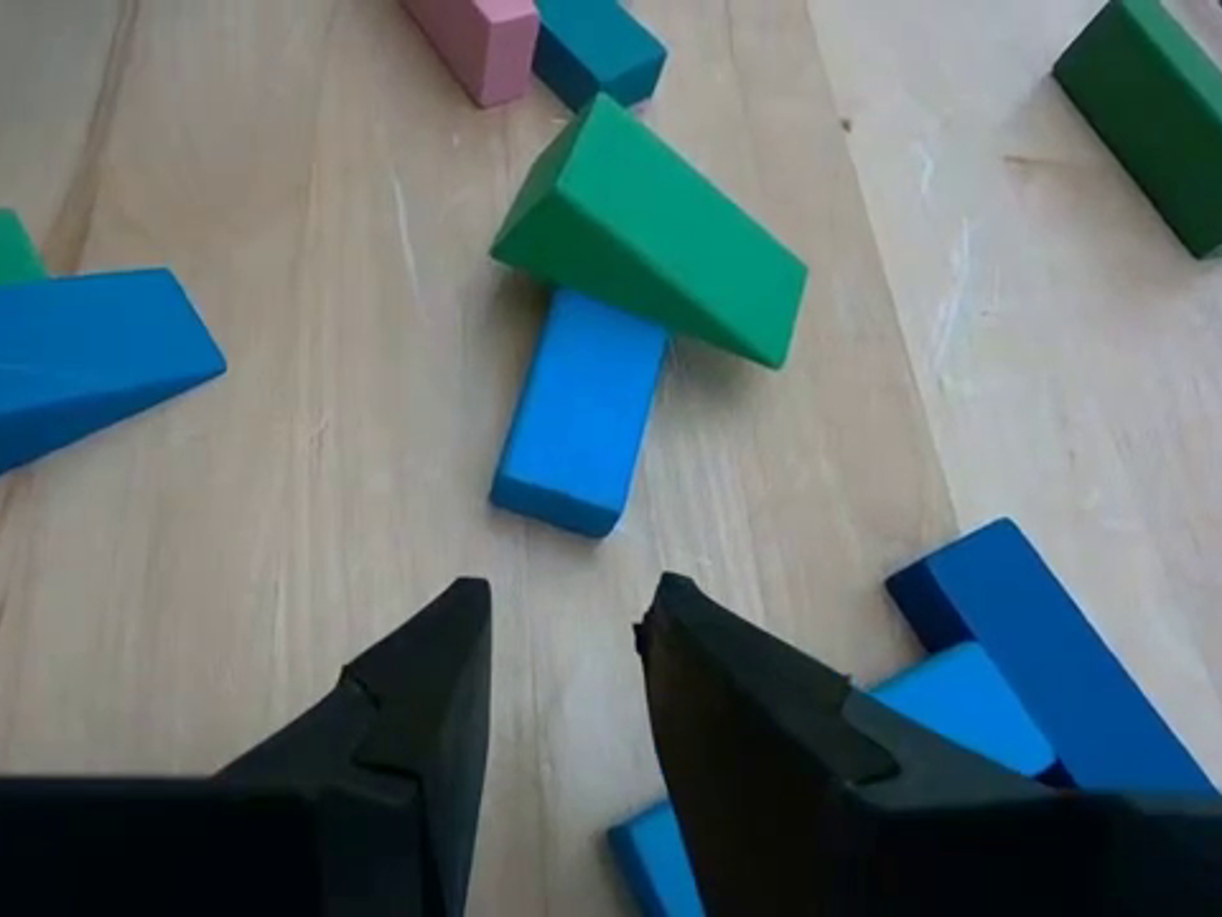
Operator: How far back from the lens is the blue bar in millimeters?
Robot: roughly 159 mm
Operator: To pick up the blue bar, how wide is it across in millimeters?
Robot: roughly 24 mm
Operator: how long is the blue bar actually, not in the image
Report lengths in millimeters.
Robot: roughly 47 mm
